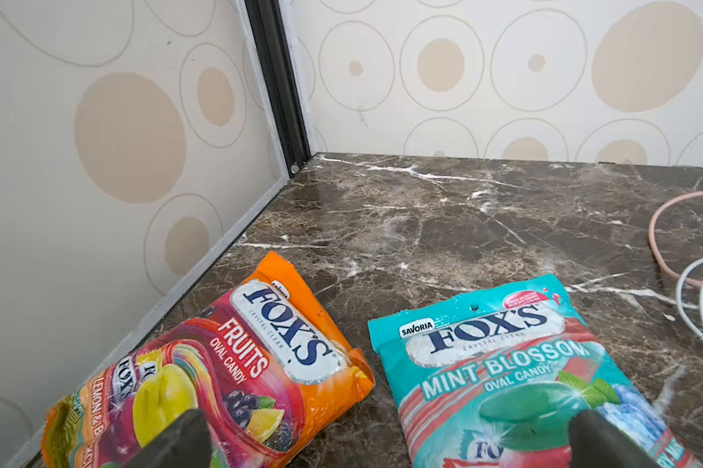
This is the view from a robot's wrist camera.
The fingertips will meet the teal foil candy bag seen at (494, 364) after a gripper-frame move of 58 mm to the right, 66 mm down and 83 mm forward.
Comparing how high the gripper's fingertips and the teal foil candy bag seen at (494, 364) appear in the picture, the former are lower.
